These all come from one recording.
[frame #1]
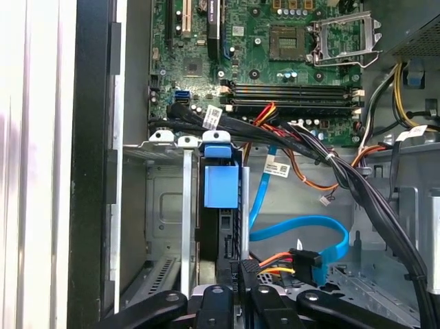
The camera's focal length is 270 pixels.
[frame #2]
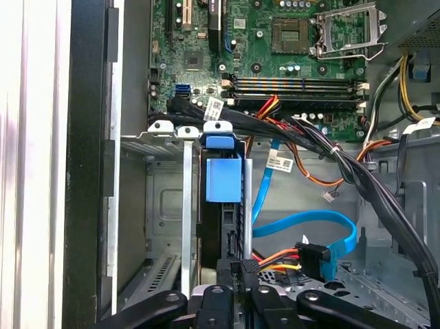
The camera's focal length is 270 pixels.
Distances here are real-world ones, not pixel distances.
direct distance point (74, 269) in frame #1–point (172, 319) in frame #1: 8.2 cm.
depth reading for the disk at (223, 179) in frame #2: 16.4 cm.
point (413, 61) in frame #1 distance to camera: 30.0 cm.
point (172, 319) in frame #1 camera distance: 9.8 cm.
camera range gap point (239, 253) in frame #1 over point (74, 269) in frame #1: 2.8 cm.
